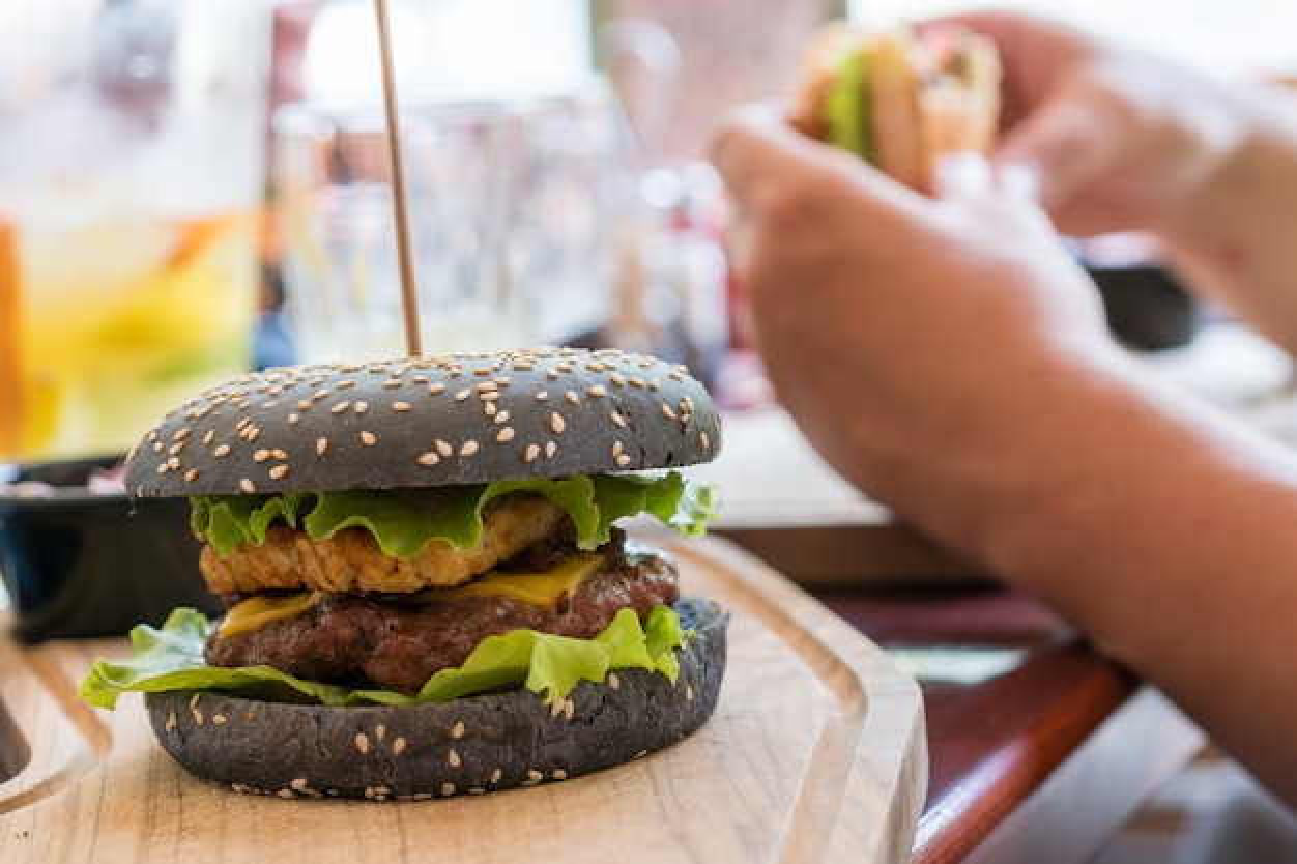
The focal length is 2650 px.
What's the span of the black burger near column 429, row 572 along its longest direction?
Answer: about 12.1 centimetres
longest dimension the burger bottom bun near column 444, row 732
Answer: about 10.3 centimetres
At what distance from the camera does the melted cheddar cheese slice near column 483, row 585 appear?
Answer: about 52.1 centimetres
